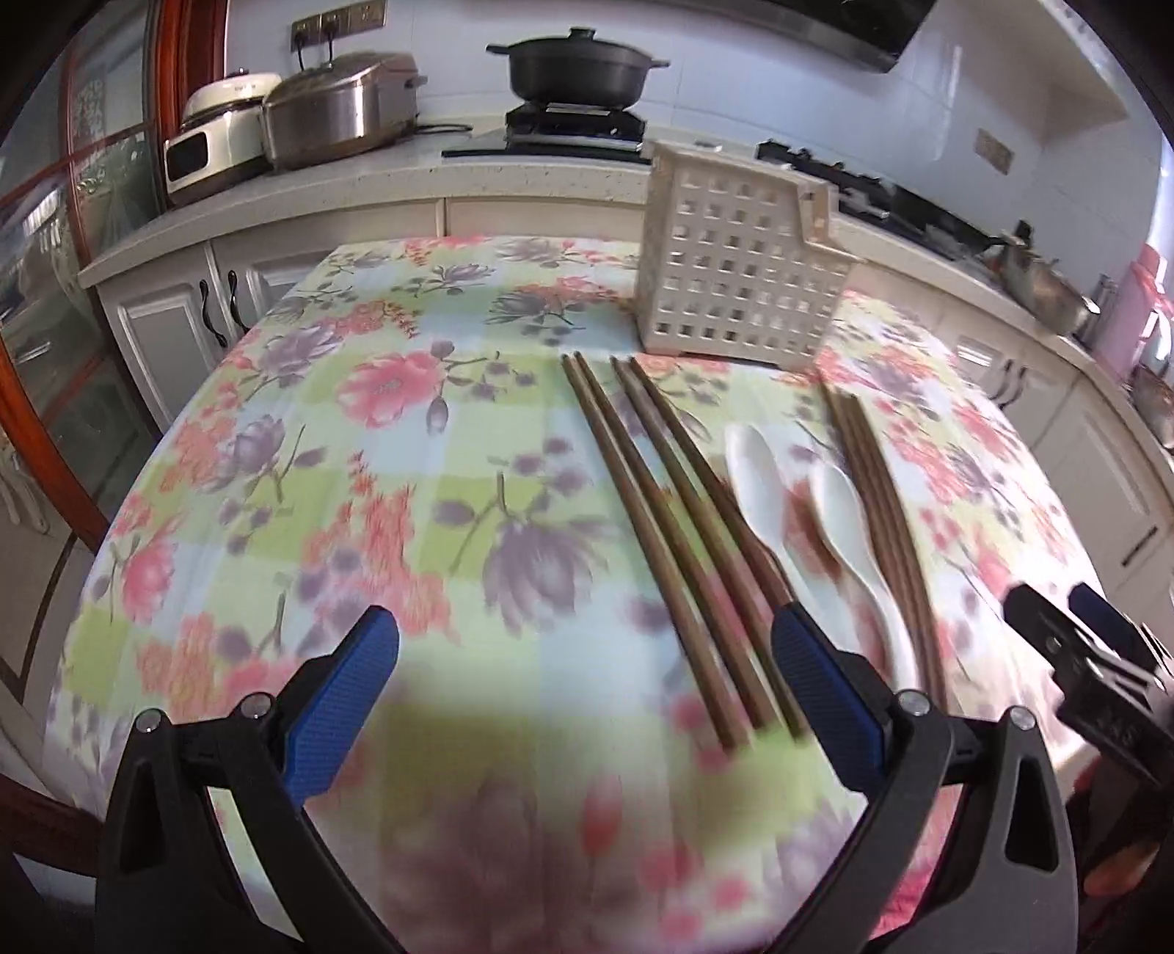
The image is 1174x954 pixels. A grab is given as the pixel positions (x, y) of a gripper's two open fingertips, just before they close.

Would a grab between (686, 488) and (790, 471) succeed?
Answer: Yes

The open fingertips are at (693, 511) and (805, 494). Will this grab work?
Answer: No

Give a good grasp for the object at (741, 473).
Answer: [[679, 490], [784, 459]]

